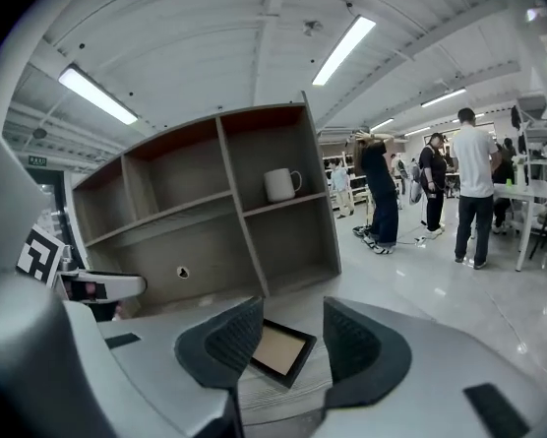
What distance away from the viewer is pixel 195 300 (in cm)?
51.2

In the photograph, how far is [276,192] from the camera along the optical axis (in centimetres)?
42.9

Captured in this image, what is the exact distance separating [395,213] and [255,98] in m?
2.820

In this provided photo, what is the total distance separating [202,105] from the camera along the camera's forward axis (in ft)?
7.350

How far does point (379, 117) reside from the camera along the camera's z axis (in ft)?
10.804

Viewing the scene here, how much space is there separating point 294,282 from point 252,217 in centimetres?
27.4

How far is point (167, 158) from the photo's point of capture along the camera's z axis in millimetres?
463

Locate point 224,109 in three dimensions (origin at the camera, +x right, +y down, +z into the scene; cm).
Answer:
(-101.1, -216.5, 256.0)

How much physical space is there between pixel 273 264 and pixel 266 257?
0.043m

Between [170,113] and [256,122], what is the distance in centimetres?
296.3

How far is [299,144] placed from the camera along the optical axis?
1.593ft

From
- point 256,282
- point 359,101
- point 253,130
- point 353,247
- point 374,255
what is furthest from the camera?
point 359,101

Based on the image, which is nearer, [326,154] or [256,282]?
[256,282]

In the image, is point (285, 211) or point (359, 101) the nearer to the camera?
point (285, 211)

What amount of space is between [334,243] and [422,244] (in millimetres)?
2032

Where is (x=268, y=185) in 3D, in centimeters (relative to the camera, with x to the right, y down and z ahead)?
(-1.7, -10.0, 43.9)

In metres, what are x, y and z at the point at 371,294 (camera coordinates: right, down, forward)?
(0.254, 0.200, 0.312)

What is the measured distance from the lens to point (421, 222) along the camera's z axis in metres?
1.864

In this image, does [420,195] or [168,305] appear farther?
[420,195]

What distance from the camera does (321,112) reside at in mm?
3287

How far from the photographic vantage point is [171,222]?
1.581 feet

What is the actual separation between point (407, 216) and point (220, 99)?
4333 mm

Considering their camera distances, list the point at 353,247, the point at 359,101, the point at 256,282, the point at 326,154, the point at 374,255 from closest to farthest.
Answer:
the point at 256,282
the point at 374,255
the point at 353,247
the point at 359,101
the point at 326,154
